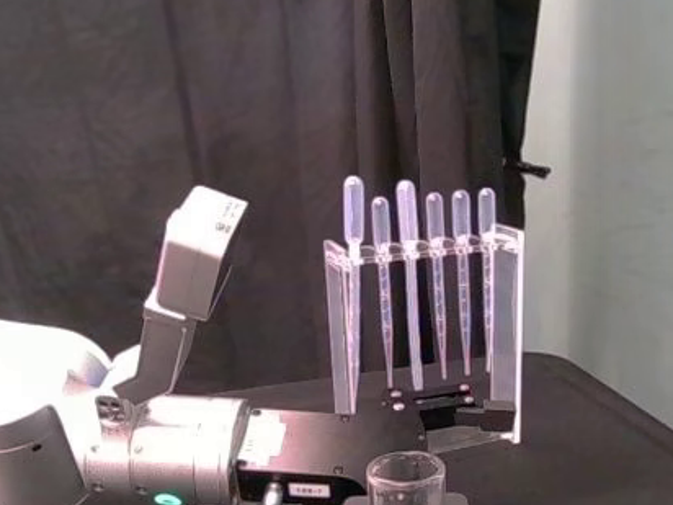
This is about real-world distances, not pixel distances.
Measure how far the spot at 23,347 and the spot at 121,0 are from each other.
Around 90.3 cm, point to point.

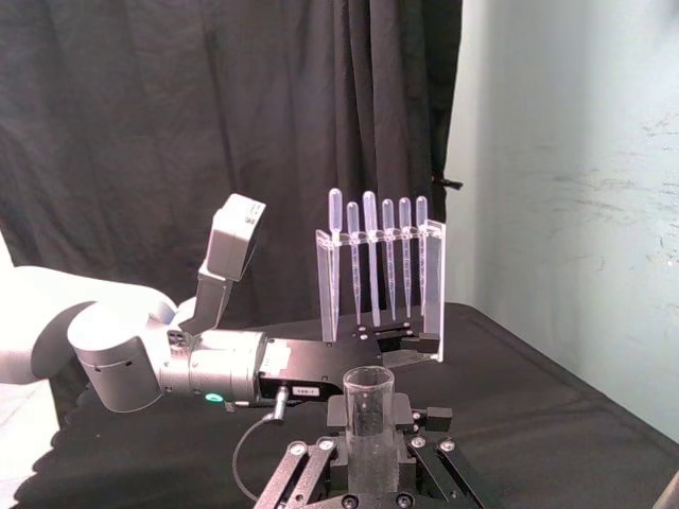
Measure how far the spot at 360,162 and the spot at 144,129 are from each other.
Around 59.1 cm, point to point.

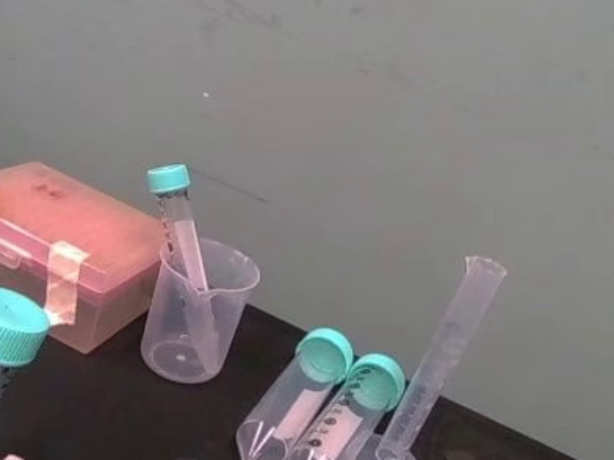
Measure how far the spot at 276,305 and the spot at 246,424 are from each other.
Around 43.2 cm, point to point.

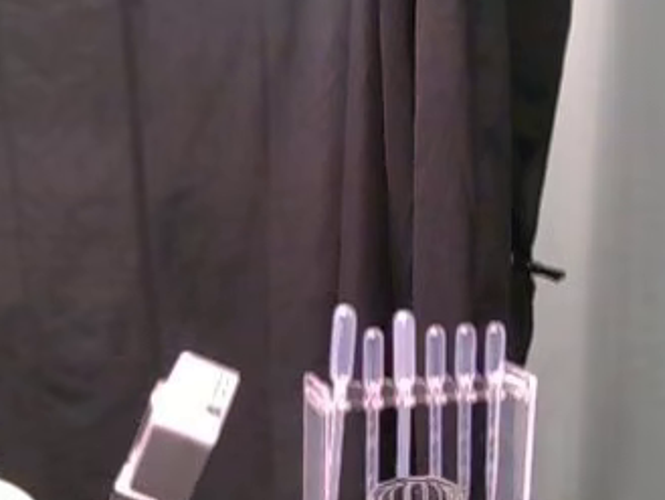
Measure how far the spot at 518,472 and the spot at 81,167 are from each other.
Around 84.8 cm, point to point.

